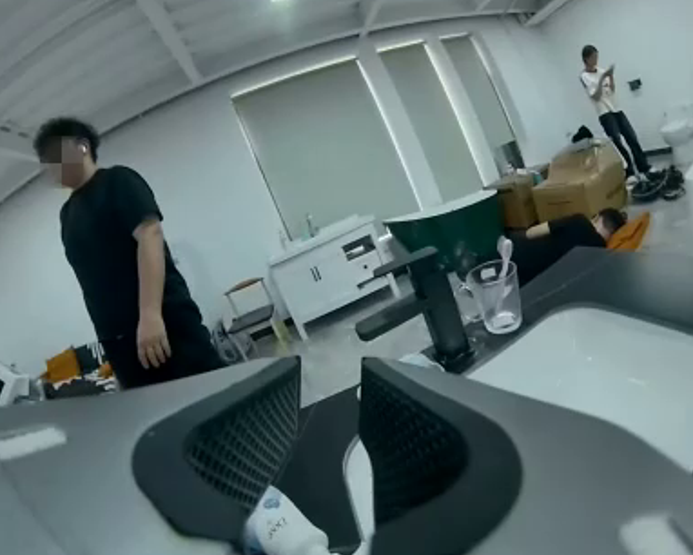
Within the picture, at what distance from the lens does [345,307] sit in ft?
8.937

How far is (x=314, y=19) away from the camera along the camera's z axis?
77.17 inches

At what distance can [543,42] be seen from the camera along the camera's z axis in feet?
8.894

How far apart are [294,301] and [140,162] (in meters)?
2.119

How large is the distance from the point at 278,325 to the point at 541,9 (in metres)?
5.144

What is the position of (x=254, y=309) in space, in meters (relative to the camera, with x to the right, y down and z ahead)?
(-0.801, 0.294, 2.373)

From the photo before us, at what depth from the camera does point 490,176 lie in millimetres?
2998

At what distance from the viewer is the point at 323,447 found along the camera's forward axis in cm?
35.7

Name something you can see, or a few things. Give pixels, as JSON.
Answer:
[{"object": "bottle", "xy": [285, 530]}]

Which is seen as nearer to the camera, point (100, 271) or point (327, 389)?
point (100, 271)

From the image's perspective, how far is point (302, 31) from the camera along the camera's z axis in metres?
2.032

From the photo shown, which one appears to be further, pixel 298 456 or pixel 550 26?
pixel 550 26

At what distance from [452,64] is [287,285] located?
3202 millimetres

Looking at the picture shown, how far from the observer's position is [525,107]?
285.1cm

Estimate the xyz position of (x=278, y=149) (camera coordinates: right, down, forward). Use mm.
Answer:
(-697, -1296, 2553)

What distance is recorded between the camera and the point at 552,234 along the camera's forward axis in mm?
1208

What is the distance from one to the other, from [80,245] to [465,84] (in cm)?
392.7

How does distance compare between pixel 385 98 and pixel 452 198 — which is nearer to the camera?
pixel 385 98
